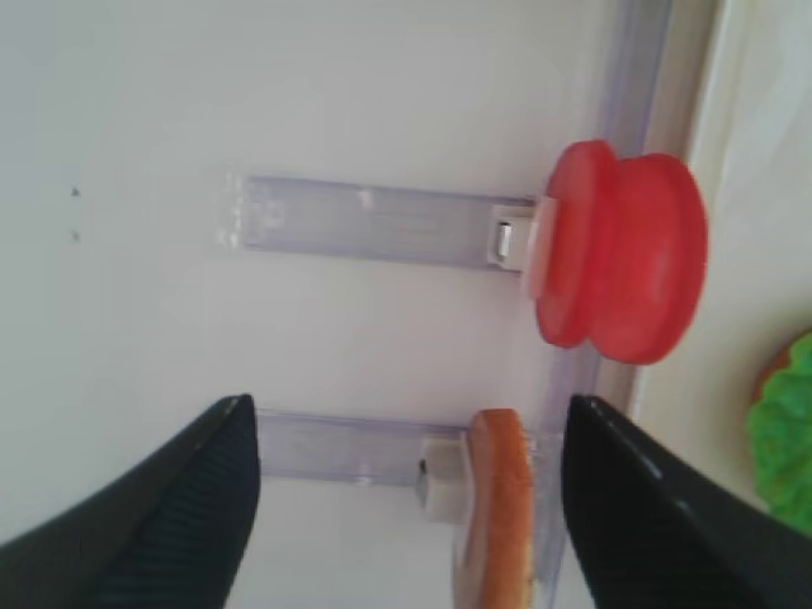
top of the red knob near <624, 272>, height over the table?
Its top is 8.5 centimeters up.
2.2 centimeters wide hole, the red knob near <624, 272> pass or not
no
